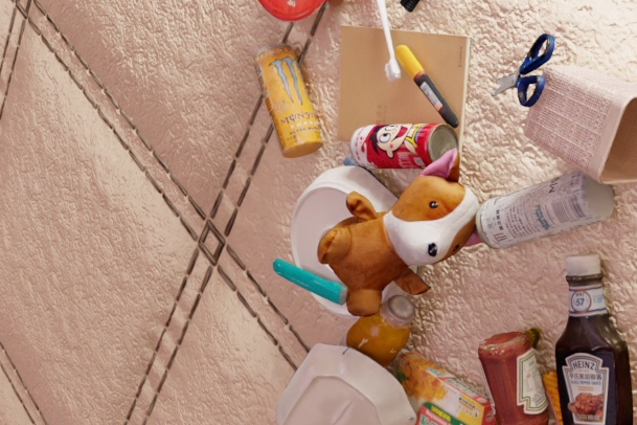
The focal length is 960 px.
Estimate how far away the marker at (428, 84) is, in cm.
112.6
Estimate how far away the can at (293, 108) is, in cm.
128.3
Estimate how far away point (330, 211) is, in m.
1.204
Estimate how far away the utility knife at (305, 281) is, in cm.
124.5
